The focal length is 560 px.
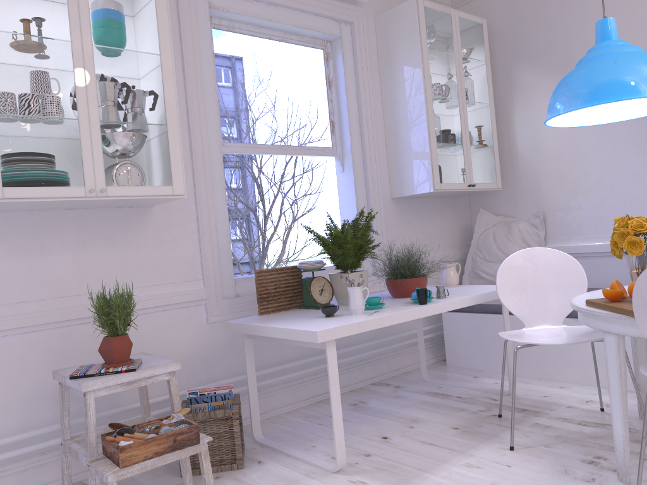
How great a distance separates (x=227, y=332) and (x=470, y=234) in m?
2.38

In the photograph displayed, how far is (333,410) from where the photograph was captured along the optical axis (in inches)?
91.6

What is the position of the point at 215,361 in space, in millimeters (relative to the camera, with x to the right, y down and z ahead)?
(-591, 654, 3075)

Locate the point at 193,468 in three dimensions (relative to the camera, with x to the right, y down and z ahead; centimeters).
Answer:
(-58, 100, 247)

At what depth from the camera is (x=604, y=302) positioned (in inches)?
82.0

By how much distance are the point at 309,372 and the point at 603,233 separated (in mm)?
2221

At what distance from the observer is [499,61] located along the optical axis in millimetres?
4352

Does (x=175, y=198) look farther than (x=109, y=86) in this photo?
Yes

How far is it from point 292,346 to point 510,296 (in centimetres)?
133

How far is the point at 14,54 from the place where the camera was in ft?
7.07

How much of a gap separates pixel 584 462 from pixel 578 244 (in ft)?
6.86

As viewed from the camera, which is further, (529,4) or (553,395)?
(529,4)

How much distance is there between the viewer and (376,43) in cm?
404

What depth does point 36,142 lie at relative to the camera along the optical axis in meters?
2.19

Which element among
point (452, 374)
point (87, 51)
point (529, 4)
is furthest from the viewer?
point (529, 4)

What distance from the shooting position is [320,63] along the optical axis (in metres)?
3.88

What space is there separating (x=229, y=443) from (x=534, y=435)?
138 cm

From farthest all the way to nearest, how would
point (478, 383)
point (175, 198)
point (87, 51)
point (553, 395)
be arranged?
point (478, 383)
point (553, 395)
point (175, 198)
point (87, 51)

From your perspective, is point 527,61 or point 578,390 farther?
point 527,61

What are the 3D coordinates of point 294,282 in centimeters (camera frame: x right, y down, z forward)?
(-16, 22, 307)

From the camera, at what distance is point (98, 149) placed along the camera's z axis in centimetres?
234

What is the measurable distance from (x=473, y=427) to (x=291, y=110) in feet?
7.32

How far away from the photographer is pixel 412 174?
12.7 feet
